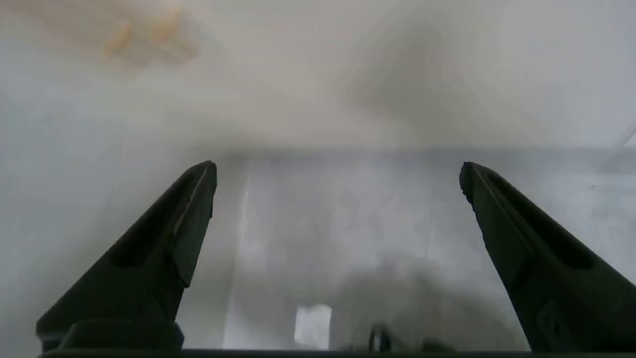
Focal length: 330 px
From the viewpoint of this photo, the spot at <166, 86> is 44.7 cm away.
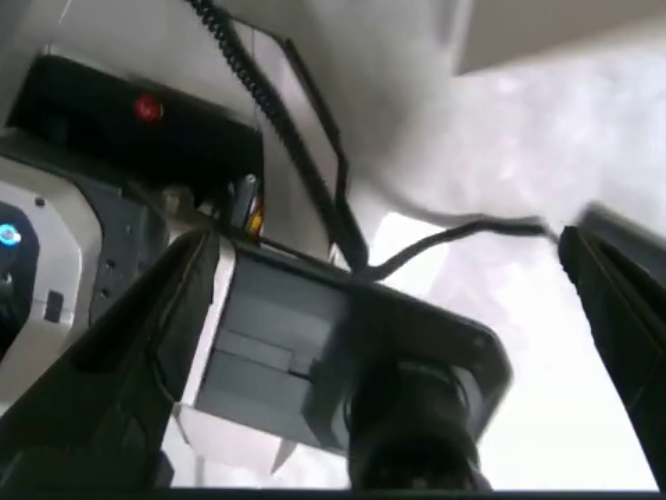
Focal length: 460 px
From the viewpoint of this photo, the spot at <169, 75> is 50.8 cm away.
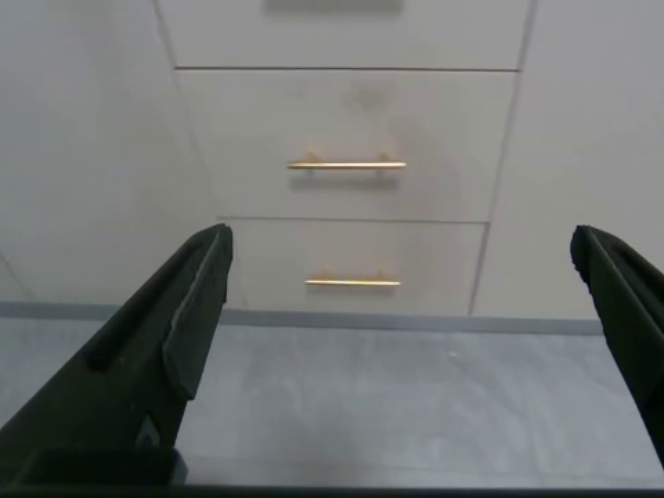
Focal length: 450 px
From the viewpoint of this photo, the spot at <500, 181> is 61.3 cm away.
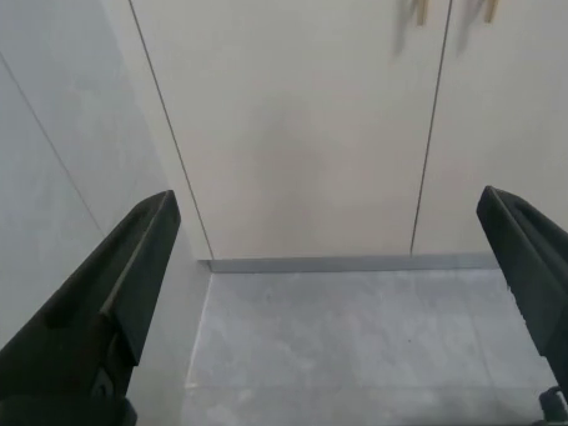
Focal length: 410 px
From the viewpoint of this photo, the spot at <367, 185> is 69.0 cm away.
